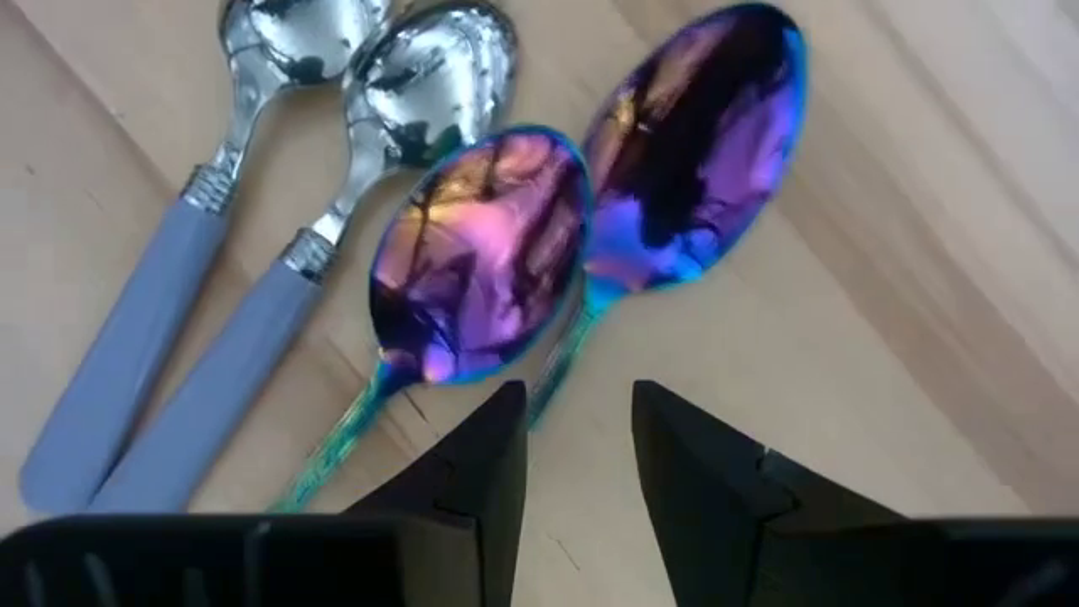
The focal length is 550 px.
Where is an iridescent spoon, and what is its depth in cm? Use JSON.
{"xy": [698, 123], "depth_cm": 11.4}
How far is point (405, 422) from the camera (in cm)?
13.5
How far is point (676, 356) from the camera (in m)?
0.136
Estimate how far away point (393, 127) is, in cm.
12.9
